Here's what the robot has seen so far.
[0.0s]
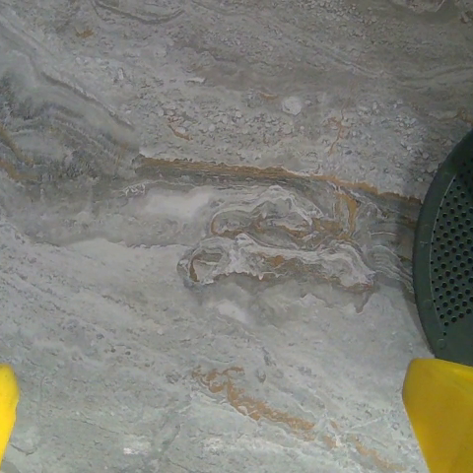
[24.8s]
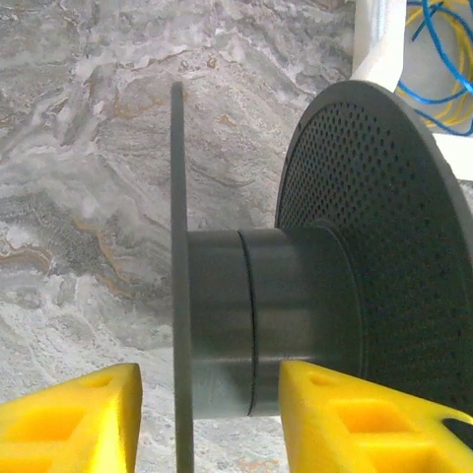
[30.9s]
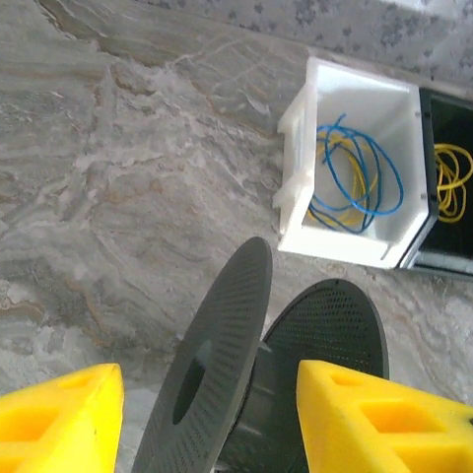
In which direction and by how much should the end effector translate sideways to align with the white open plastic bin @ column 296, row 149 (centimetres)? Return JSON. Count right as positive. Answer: {"right_cm": 8.7}
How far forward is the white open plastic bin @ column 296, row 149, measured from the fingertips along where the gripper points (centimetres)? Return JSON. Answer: {"estimate_cm": 31.3}
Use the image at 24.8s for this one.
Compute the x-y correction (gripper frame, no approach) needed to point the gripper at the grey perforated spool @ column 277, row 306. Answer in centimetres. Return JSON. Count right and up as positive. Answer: {"right_cm": 2.0, "up_cm": 0.3}
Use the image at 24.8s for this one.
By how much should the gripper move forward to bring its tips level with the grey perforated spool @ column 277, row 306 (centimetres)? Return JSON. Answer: {"estimate_cm": 2.6}
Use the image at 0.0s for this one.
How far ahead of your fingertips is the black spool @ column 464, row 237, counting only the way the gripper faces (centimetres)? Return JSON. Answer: {"estimate_cm": 11.5}
